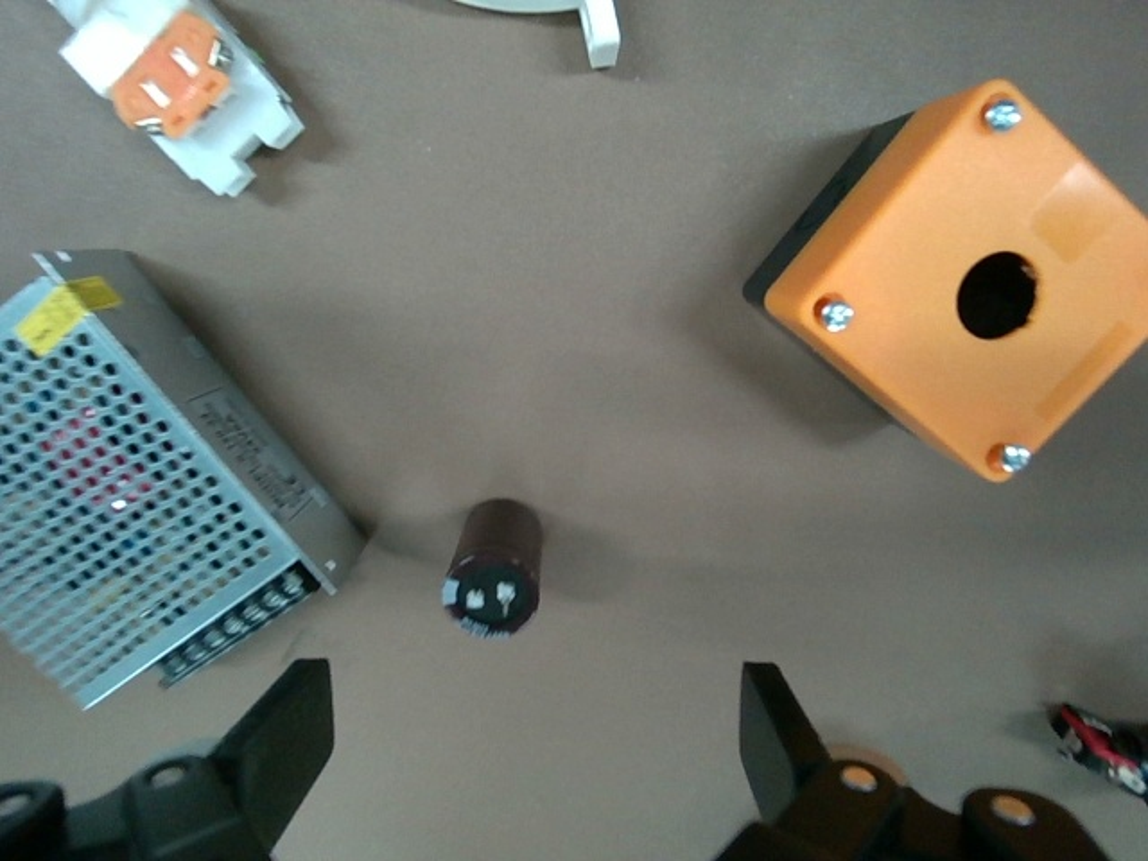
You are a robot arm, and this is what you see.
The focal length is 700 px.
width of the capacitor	28 millimeters
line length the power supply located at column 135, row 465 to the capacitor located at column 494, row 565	112 millimeters
